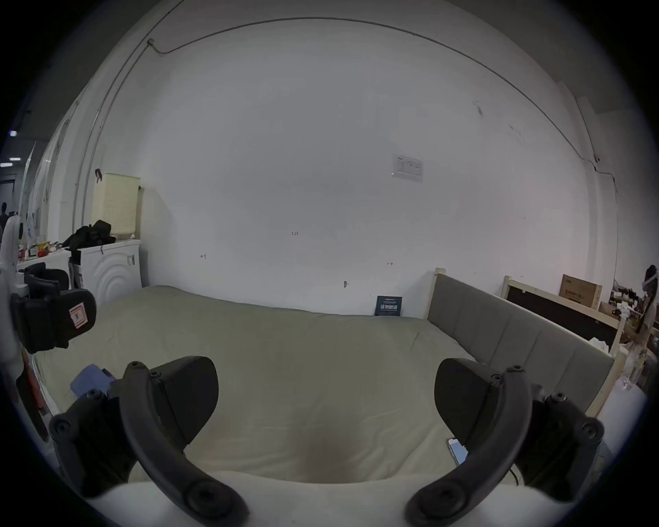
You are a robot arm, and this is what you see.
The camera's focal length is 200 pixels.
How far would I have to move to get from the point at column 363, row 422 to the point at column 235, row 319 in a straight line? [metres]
0.782

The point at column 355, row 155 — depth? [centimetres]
108.4

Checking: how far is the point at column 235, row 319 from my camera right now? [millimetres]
915

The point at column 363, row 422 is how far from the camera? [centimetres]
40.6

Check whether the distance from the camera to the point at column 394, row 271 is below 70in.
Yes.

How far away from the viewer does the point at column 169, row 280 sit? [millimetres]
1159

